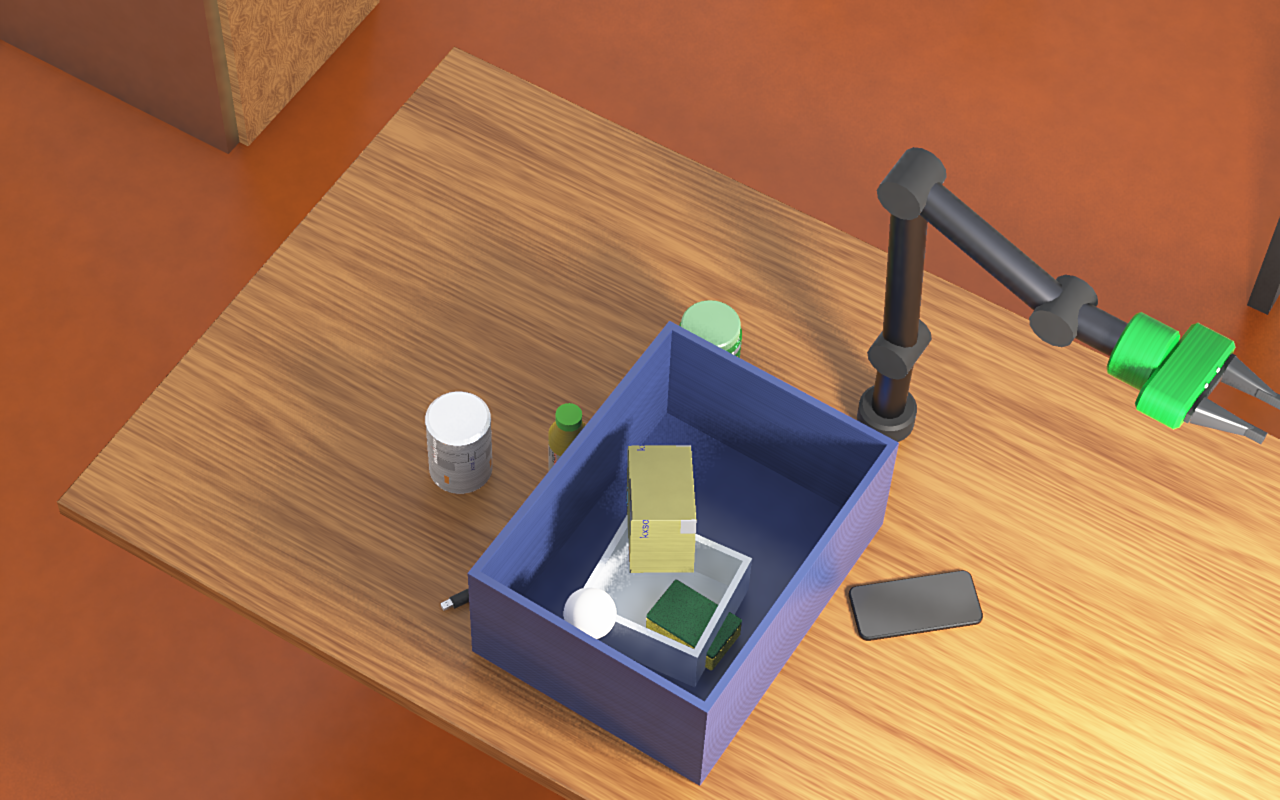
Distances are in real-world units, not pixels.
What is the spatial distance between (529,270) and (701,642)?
599mm

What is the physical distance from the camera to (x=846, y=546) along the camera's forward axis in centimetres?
283.6

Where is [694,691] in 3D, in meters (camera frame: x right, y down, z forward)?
(0.060, 0.322, 2.824)

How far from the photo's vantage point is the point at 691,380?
2951 mm

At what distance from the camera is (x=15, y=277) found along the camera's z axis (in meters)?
3.97

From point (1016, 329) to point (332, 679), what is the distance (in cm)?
111.6

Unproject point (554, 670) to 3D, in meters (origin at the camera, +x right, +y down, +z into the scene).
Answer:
(-0.092, 0.292, 2.761)

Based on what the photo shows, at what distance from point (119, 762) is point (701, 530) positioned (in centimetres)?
102.9

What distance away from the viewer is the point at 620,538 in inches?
112.33

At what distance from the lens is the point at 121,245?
13.172ft

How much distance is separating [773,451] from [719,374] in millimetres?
122

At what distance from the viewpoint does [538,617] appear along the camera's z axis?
8.817 ft

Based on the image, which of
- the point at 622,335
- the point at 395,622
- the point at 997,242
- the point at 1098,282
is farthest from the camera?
the point at 1098,282

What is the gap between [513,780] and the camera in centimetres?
350.9

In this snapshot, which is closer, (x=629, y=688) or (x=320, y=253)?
(x=629, y=688)

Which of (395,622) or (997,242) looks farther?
(395,622)

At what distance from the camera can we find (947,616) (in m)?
2.88
